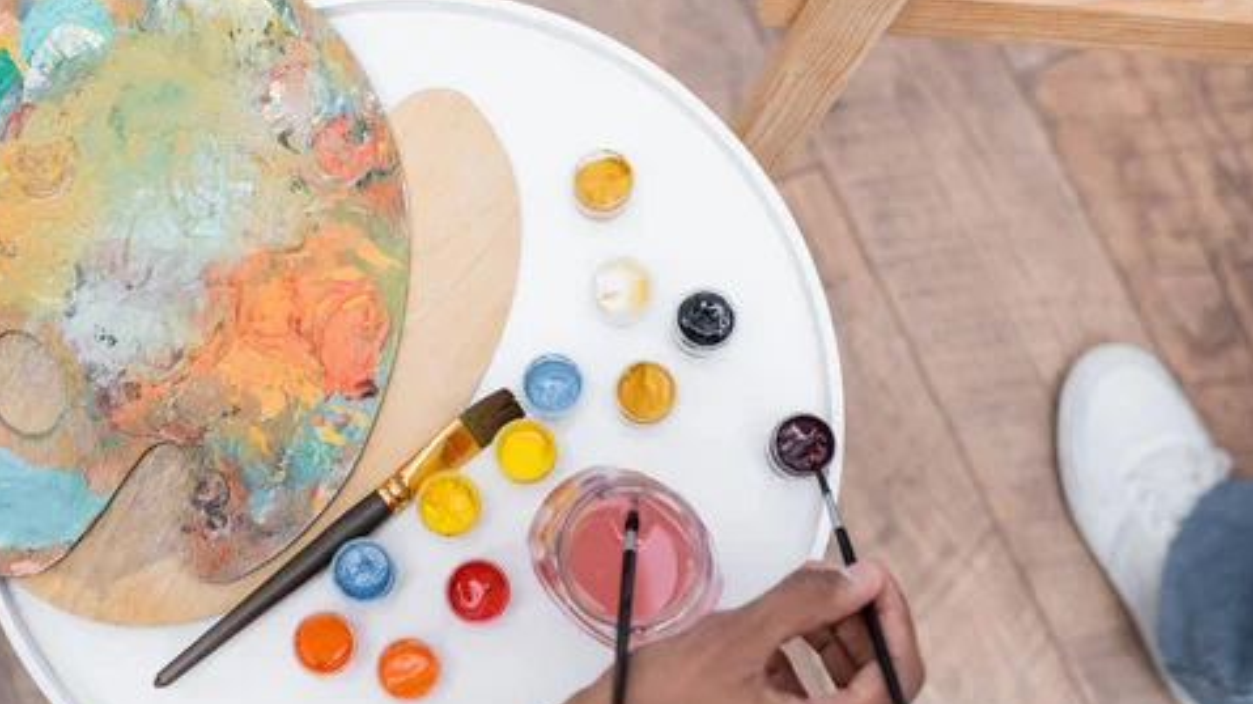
Operator: What's the camera depth reading for the white sneaker at (1133, 475) (inches)? Format: JSON
Robot: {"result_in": 43.9}
Operator: What's the camera depth reading for the paint jar at (600, 556) (inches)? Format: JSON
Robot: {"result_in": 30.2}
Operator: What's the camera depth reading for the paintbrush handle at (281, 584) (inches)? Format: JSON
Robot: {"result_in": 30.1}
Operator: What's the camera depth reading for the wooden palette at (409, 404) (inches)? Format: JSON
Robot: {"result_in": 30.9}
Operator: What's the camera depth reading for the spot at (966, 370) (inches)? Format: JSON
Robot: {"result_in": 45.9}
Operator: What's the camera depth reading for the spot at (1241, 440) (inches)? Format: JSON
Robot: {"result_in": 45.8}
Operator: distance from camera to the spot at (846, 6) (inches)? Format: JSON
Robot: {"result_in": 31.3}
Operator: how far away is the spot at (362, 543) from the camera in this shot
Answer in inches. Format: JSON
Robot: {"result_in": 30.4}
